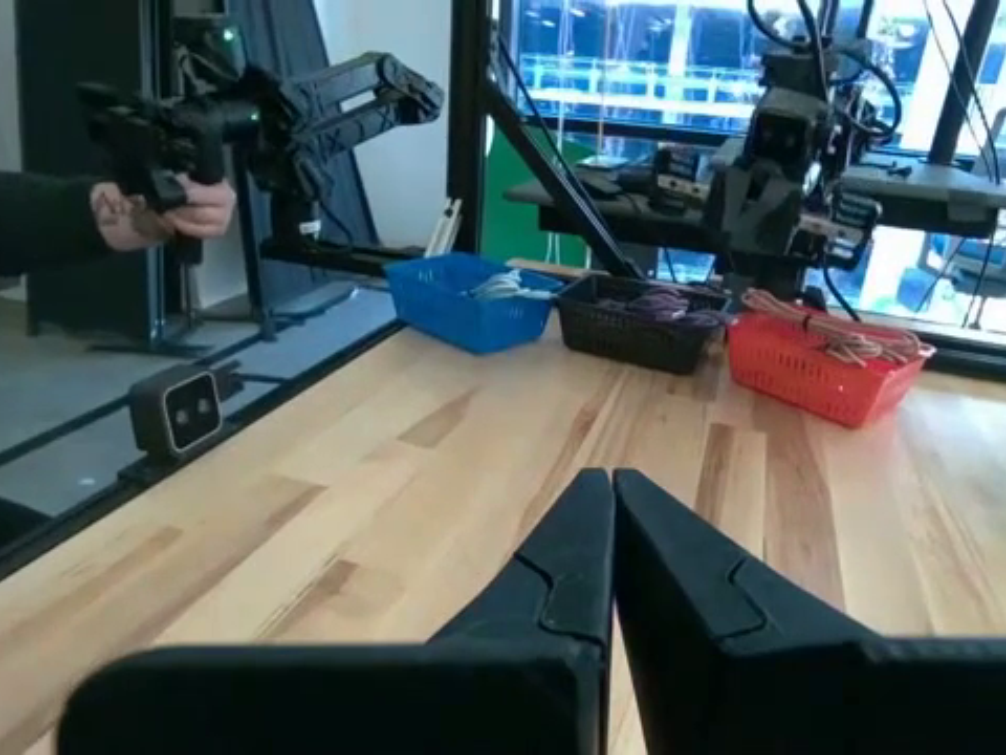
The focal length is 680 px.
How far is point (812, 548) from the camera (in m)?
0.41
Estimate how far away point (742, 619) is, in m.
0.06
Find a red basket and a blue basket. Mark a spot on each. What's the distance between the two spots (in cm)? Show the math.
Red basket: pixel (784, 368), depth ~ 58.4 cm
Blue basket: pixel (483, 326), depth ~ 62.7 cm
Gap across the image ~ 26.7 cm
Depth gap = 62.7 - 58.4 = 4.3 cm
Total distance = sqrt(gap across the image**2 + depth gap**2) = sqrt(26.7**2 + 4.3**2) = 27.0 cm
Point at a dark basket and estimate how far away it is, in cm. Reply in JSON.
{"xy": [613, 334], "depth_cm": 64.4}
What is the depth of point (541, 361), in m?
0.64
